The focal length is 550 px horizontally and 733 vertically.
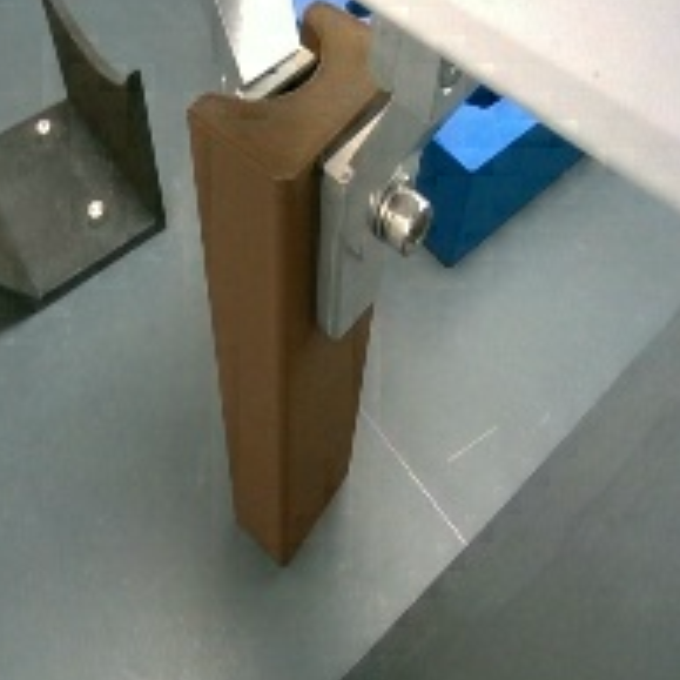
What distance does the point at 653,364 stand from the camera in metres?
0.269

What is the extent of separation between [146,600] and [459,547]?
0.130 meters

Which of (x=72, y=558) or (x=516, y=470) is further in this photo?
(x=516, y=470)

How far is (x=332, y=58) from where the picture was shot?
5.37 inches

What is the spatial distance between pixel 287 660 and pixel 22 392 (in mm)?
160

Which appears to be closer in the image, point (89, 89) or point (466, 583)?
point (466, 583)

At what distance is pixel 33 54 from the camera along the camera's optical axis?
0.393m

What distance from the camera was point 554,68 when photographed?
70 millimetres

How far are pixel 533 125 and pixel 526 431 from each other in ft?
0.393

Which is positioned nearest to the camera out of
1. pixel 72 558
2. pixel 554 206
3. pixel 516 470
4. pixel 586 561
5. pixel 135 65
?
pixel 586 561

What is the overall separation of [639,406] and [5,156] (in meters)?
0.360

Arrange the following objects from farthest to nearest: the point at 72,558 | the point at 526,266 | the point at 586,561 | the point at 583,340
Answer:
1. the point at 526,266
2. the point at 583,340
3. the point at 72,558
4. the point at 586,561

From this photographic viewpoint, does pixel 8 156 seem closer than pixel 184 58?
Yes

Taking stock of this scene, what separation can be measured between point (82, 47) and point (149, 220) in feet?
0.259

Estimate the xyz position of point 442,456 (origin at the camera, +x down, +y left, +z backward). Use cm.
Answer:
(4.0, -4.6, -25.5)

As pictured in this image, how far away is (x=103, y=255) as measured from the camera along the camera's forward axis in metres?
0.292

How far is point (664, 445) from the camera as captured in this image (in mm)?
217

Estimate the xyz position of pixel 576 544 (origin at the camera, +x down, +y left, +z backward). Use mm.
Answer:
(53, -81, -195)

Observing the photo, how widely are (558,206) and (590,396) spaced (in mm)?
105

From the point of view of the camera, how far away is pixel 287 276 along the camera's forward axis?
0.131m

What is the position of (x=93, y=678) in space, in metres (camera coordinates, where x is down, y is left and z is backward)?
(0.096, 0.093, -0.195)

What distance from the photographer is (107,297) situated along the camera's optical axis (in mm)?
286

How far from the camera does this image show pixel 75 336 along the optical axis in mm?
271
